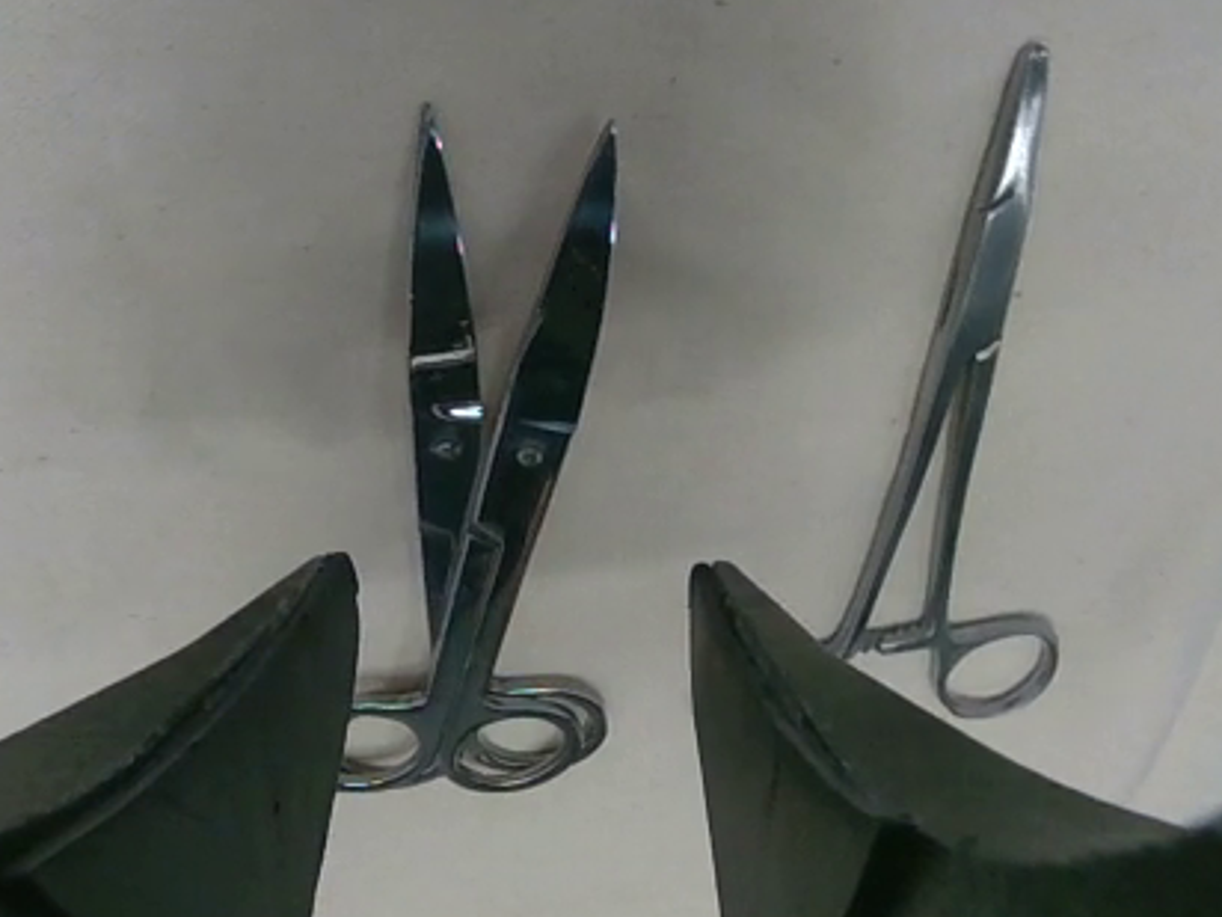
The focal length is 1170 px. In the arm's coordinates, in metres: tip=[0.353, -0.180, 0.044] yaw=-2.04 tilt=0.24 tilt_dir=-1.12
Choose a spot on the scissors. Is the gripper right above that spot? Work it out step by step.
Scissors: at (484, 491)
Where the gripper would land: (508, 457)
Offset right in the picture ~ -0.003 m
Offset up in the picture ~ -0.007 m
Picture right, in the arm's axes = (cos(yaw), sin(yaw)) = (cos(-2.04), sin(-2.04)) = (-0.452, -0.892)
Picture up, in the arm's axes = (-sin(yaw), cos(yaw)) = (0.892, -0.452)
Move = offset right * picture right + offset up * picture up = -0.003 * (-0.452, -0.892) + (-0.007) * (0.892, -0.452) = (-0.005, 0.006) m
Goal = tip + move = (0.353, -0.180) + (-0.005, 0.006) = (0.348, -0.174) m
Distance to move = sqrt((-0.005)**2 + 0.006**2) = 0.008 m
Lined up (within 0.02 m)? 0.008 < 0.02, so yes
